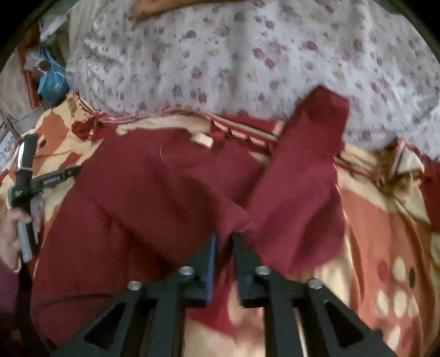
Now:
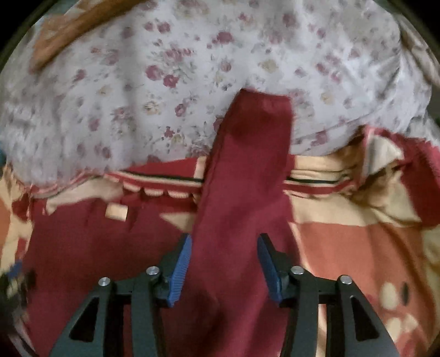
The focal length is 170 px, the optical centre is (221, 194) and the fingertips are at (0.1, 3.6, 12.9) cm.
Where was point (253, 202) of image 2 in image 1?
[311, 163]
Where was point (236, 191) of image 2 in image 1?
[301, 151]
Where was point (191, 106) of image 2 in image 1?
[282, 85]
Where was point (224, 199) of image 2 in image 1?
[291, 155]
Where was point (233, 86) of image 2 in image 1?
[312, 81]
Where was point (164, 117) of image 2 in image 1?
[260, 86]
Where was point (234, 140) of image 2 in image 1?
[307, 117]
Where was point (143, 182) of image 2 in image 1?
[230, 125]
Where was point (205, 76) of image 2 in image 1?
[295, 68]
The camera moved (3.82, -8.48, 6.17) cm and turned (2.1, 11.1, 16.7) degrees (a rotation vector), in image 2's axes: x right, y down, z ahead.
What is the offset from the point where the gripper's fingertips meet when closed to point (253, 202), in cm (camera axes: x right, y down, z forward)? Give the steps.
Match in image 1: (311, 163)
Lens distortion: too large to triangulate
Estimated depth ≈ 20.7 cm
Right of the camera = (x - centre x) × depth / focal length = (253 - 221) × 20.7 / 170 = 3.9 cm
Down from the camera = (y - centre y) × depth / focal length = (202 - 194) × 20.7 / 170 = 1.0 cm
From the fingertips = (right, down, depth) - fingertips = (3.9, 1.0, 20.7) - (0.1, 3.6, 12.9) = (3.8, -2.6, 7.8) cm
Would closing now pinch that exact spot? no
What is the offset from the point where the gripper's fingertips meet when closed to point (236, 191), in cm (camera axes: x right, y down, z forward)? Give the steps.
Match in image 1: (301, 151)
Lens distortion: too large to triangulate
Estimated depth ≈ 21.0 cm
Right of the camera = (x - centre x) × depth / focal length = (236 - 221) × 21.0 / 170 = 1.9 cm
Down from the camera = (y - centre y) × depth / focal length = (191 - 194) × 21.0 / 170 = -0.4 cm
From the fingertips = (right, down, depth) - fingertips = (1.9, -0.4, 21.0) - (0.1, 3.6, 12.9) = (1.8, -4.0, 8.1) cm
Would closing now pinch that exact spot? no
